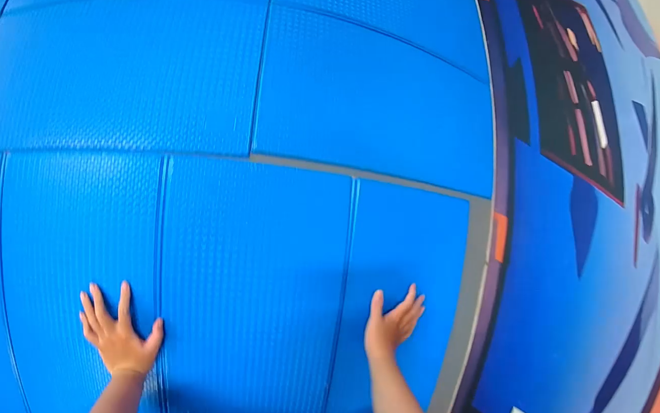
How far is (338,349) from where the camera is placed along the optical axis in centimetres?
57.5

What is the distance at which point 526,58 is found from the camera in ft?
2.163

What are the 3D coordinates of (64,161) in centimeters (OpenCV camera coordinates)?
(-96.4, -20.5, 83.3)

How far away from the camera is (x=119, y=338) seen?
38.9cm

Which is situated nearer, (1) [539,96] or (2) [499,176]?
(1) [539,96]

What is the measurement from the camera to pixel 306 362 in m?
0.554

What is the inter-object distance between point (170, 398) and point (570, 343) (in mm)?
845

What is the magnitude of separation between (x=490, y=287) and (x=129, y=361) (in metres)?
0.848

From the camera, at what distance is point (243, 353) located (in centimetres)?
50.5

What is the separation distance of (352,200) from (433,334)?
0.375 meters

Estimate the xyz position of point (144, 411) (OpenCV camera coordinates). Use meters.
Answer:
(-0.346, 0.388, 0.418)

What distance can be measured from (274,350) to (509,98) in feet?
2.806

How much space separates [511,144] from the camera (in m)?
0.723

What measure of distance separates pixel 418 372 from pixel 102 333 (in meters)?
0.678

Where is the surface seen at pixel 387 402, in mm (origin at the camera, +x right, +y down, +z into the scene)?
(103, 306, 420)

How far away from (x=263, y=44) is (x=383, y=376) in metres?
0.626

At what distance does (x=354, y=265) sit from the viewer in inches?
23.13

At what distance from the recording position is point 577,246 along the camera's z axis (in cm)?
51.4

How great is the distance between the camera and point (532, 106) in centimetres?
65.0
